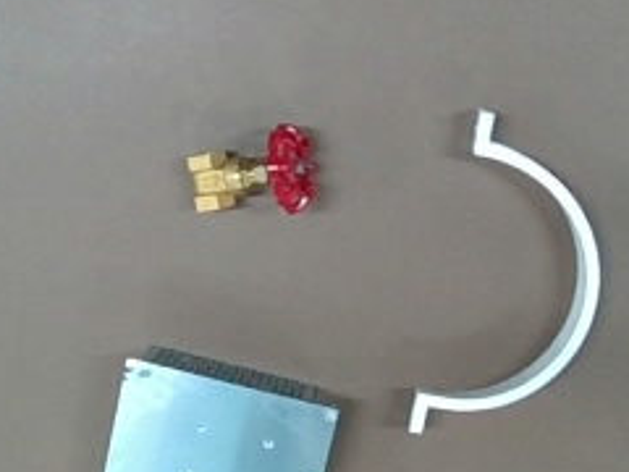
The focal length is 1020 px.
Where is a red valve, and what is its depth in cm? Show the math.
Pixel: (289, 163)
Opposite edges: (290, 124), (290, 213)
Apparent size = 213 - 124 = 89 px
Real size ~ 5.1 cm
Distance = focal length * real size / apparent size = 1020 * 5.1 / 89 = 58.4 cm
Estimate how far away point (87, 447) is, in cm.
65.5
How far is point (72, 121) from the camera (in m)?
0.62
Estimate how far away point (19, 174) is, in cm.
63.0
